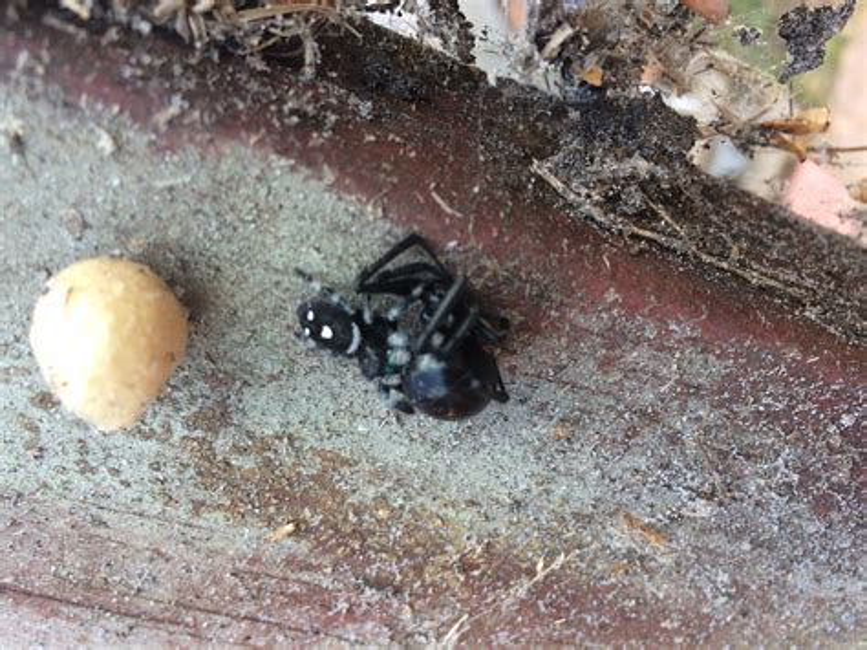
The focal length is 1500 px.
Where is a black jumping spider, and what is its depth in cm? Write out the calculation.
Pixel: (414, 335)
Edges: (299, 271), (507, 394)
Size in the image = √((507 - 299)² + (394 - 271)²) = 242 px
Physical size ≈ 1.4 cm
Depth = focal length · physical size / size in the image = 1500 · 1.4 / 242 = 8.7 cm
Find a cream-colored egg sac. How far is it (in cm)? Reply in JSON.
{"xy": [108, 339], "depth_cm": 8.0}
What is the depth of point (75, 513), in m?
0.10
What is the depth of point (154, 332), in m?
0.08
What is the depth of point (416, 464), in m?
0.10
